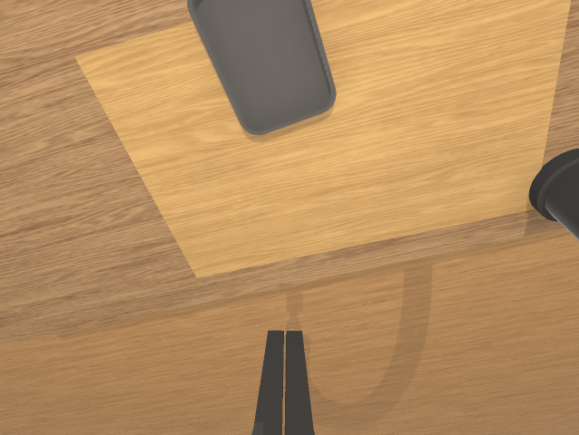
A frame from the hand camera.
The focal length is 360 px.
[request] How far does the point at (499, 405) lie from the point of view of this shot in cm?
[reply] Its depth is about 194 cm.
[request] The tray @ (267, 59) and the point at (403, 323): which of them is farther from the lens?
[reply] I'd go with the point at (403, 323).
[request] Do you think the point at (398, 106) or the point at (258, 319) is closer to the camera?
[reply] The point at (398, 106) sits closer.
[request] As seen in the photo, which lies farther from the camera: the point at (382, 416) or the point at (207, 155)?
[reply] I'd go with the point at (382, 416).
